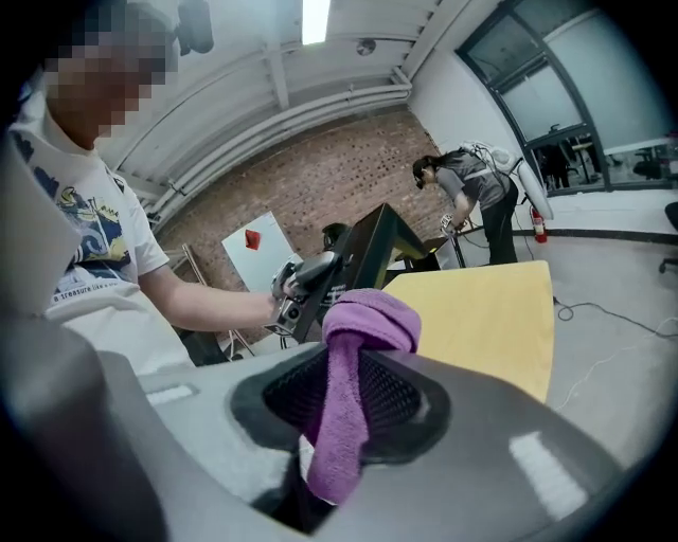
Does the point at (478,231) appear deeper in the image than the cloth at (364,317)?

yep

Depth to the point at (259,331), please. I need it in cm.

roughly 193.3 cm

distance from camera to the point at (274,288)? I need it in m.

roughly 0.271 m

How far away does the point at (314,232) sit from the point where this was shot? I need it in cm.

roughly 189.7 cm

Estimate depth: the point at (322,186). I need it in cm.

roughly 183.0 cm

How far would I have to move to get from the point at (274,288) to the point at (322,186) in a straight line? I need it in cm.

roughly 188.2 cm

